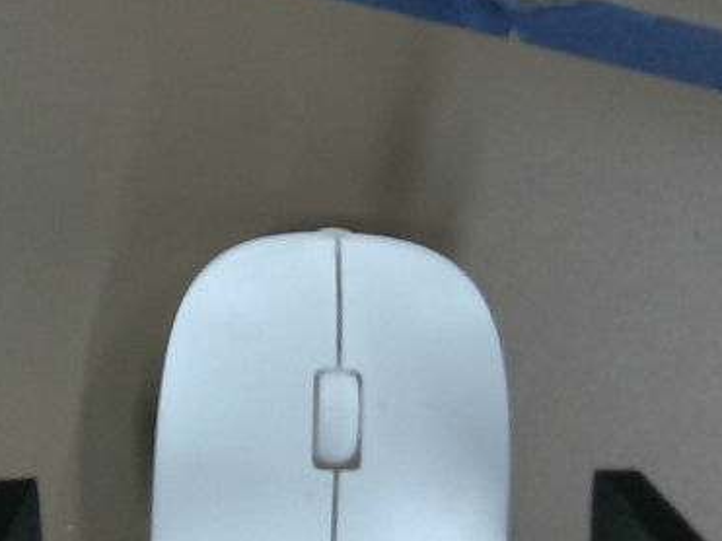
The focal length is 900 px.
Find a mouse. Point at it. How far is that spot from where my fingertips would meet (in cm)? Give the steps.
Where the fingertips would meet: at (312, 501), depth: about 16.0 cm
Mouse: at (331, 456), depth: about 13.7 cm
Forward = object depth - fingertip depth = 13.7 - 16.0 = -2.3 cm
Right of the fingertips: about 0.1 cm
Down from the fingertips: about -1.5 cm
Distance = sqrt(forward^2 + right^2 + down^2) = sqrt((-2.3)^2 + 0.1^2 + (-1.5)^2) = 2.7 cm
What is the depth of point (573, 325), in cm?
16.0
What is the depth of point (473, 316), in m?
0.140
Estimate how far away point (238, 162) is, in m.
0.155
